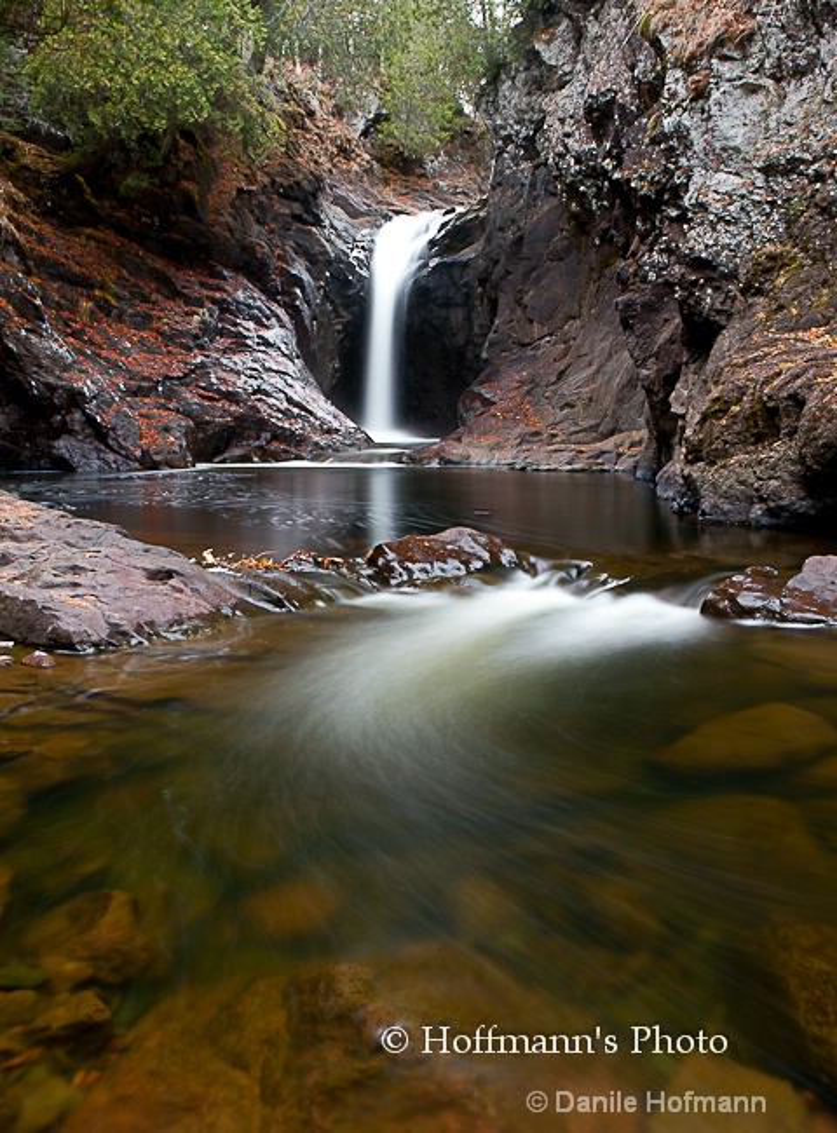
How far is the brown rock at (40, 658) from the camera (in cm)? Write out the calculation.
Edge pixels: (23, 657), (56, 662)
Real span ≈ 17.7 cm
Span in the image = √((56 - 23)² + (662 - 657)²) = 33 px
Focal length ≈ 650 px
Depth = focal length · real span / span in the image = 650 · 17.7 / 33 = 348.6 cm
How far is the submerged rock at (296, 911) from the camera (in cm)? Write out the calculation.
Edge pixels: (246, 918), (336, 895)
Real span ≈ 25.3 cm
Span in the image = √((336 - 246)² + (918 - 895)²) = 93 px
Depth = focal length · real span / span in the image = 650 · 25.3 / 93 = 176.8 cm
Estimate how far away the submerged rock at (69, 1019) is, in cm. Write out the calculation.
Edge pixels: (27, 1033), (105, 1003)
Real span ≈ 17.6 cm
Span in the image = √((105 - 27)² + (1033 - 1003)²) = 84 px
Depth = focal length · real span / span in the image = 650 · 17.6 / 84 = 136.2 cm
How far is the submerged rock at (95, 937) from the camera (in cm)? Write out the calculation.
Edge pixels: (26, 939), (146, 939)
Real span ≈ 29.7 cm
Span in the image = 146 - 26 = 120 px
Depth = focal length · real span / span in the image = 650 · 29.7 / 120 = 160.9 cm
